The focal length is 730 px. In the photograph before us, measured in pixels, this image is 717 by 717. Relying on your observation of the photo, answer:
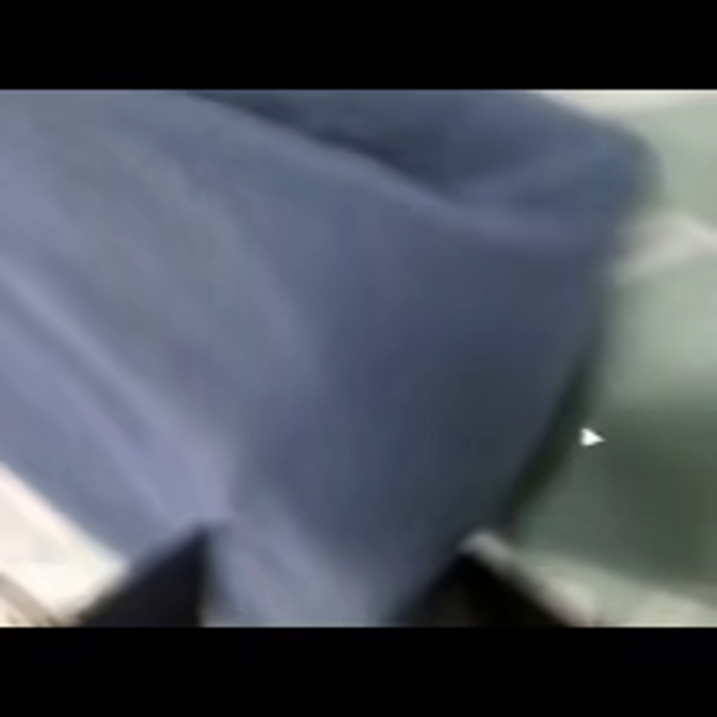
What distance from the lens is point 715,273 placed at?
0.336ft

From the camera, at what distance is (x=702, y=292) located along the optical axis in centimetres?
10.5

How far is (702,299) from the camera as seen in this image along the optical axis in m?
0.105

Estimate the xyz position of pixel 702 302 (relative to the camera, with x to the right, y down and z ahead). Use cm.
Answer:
(5.6, -1.4, 10.6)

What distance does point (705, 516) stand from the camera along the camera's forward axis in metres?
0.123

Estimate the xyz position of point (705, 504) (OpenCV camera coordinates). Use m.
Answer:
(0.065, 0.018, 0.122)

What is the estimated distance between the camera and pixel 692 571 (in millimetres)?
131

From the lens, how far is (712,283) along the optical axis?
0.339ft

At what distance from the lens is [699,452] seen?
118mm

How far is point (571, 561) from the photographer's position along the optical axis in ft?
0.496

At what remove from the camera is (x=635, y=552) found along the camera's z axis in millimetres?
138
